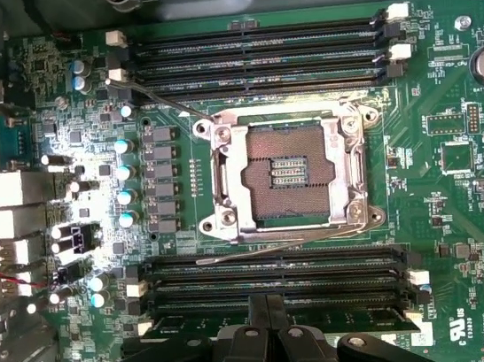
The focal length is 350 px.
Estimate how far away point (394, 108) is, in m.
0.192
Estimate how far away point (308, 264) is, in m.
0.196
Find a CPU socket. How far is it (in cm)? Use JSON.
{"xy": [288, 171], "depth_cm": 19.7}
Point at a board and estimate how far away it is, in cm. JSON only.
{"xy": [449, 133], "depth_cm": 19.0}
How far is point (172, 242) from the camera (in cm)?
20.3
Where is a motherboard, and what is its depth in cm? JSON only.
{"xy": [323, 157], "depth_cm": 19.3}
